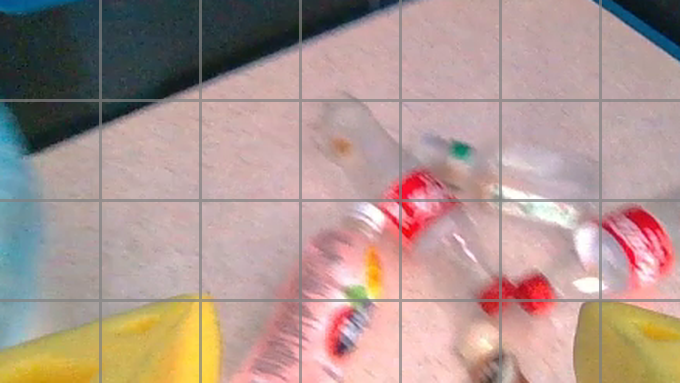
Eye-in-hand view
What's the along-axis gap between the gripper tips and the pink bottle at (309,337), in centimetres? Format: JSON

{"result_cm": 22.7}

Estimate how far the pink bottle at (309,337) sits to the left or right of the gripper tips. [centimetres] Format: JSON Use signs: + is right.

{"right_cm": -5.9}

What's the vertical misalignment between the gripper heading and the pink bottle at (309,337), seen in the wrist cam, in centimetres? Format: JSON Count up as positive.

{"up_cm": -25.3}

